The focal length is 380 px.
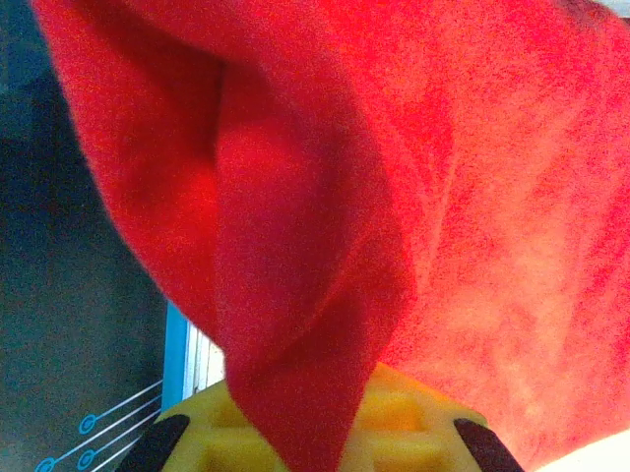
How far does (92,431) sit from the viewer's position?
0.359 metres

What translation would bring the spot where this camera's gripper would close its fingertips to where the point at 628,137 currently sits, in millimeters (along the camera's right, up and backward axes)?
(168, 87, -111)

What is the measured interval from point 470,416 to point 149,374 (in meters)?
0.431

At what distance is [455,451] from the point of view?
0.178 ft

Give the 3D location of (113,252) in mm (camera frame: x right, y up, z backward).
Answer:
(-186, -15, -352)

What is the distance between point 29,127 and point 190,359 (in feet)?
0.882

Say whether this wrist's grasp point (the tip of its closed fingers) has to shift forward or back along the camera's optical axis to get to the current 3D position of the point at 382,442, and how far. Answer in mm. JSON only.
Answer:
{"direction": "back", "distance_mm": 35}

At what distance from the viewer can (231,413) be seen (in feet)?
0.227

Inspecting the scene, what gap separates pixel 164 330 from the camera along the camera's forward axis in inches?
17.12

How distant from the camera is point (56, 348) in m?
0.314

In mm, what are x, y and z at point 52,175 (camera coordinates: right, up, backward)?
(-200, 46, -289)

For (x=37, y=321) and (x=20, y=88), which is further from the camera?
(x=37, y=321)

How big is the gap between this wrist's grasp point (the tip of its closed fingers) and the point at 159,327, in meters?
0.382

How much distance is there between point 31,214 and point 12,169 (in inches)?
1.38

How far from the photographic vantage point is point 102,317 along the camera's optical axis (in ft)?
1.155

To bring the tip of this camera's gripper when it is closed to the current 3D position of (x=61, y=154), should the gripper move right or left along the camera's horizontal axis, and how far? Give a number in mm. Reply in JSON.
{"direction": "left", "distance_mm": 197}

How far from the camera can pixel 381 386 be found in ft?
0.241

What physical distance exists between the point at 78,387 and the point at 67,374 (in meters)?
0.021

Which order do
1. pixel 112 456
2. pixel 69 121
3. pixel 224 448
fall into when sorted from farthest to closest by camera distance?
pixel 112 456, pixel 69 121, pixel 224 448

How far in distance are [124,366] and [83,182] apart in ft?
0.625

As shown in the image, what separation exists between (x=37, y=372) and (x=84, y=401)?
6.3cm

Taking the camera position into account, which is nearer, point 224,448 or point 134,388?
point 224,448

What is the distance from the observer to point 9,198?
10.39 inches

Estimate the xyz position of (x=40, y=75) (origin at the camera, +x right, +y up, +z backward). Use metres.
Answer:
(-0.196, 0.115, -0.271)

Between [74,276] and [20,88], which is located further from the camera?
[74,276]

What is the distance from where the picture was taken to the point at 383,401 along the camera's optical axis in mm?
70

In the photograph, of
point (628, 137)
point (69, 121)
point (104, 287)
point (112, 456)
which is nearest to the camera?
point (628, 137)
